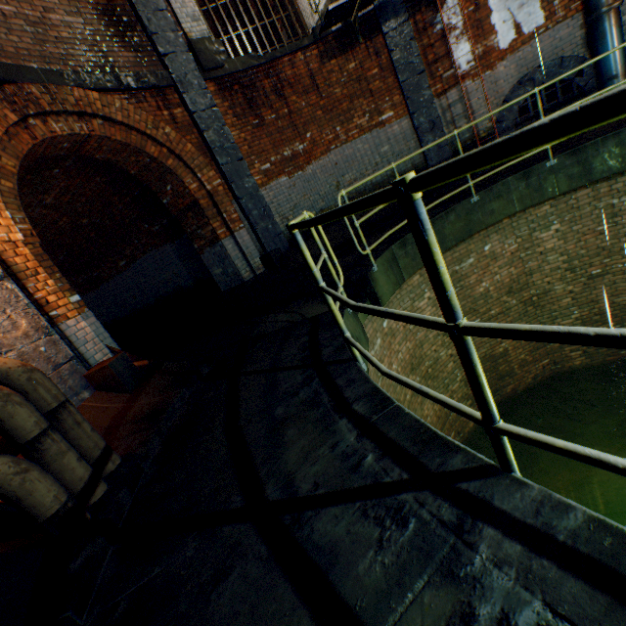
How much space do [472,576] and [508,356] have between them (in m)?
7.73

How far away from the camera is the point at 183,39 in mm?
6664

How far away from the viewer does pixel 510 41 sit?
7727 mm

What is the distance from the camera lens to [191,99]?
265 inches

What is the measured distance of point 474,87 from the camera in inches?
327

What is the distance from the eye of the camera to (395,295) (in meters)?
6.07

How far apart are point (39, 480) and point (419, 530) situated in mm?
2282

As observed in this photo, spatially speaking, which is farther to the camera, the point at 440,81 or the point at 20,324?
the point at 440,81

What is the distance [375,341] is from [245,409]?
313 cm

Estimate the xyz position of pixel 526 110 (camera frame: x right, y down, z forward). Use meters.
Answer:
(5.60, -5.31, 8.20)

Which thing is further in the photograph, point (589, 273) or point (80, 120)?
point (589, 273)

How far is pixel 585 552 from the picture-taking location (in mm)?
967

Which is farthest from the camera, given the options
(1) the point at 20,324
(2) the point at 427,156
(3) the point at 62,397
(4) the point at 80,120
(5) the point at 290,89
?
(2) the point at 427,156

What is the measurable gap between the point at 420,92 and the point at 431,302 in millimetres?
5935

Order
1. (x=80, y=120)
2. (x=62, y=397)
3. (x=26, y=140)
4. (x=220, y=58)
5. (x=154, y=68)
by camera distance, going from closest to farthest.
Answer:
(x=62, y=397), (x=26, y=140), (x=80, y=120), (x=154, y=68), (x=220, y=58)

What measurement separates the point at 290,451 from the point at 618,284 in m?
8.30

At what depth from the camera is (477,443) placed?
7.63 metres

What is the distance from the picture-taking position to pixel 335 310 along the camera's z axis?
2457 millimetres

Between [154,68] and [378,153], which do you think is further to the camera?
[378,153]

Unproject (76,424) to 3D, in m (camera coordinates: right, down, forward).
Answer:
(-1.89, 0.89, 2.51)

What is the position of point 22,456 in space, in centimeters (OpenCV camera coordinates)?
(-278, 137, 299)

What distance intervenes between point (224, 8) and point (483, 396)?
17.6 metres

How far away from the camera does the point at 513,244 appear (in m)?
6.78
